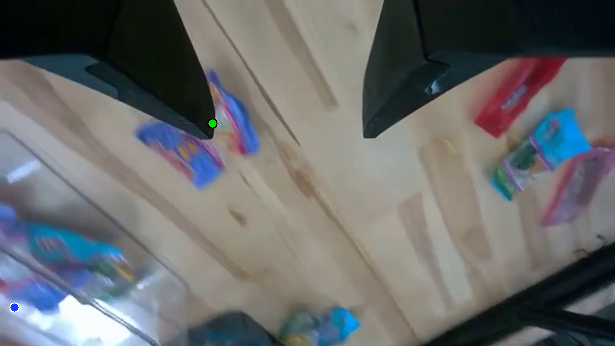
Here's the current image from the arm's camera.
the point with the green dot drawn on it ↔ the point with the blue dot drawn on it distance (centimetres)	32.1
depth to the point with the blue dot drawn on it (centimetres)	28.1
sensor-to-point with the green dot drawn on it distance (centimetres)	10.7
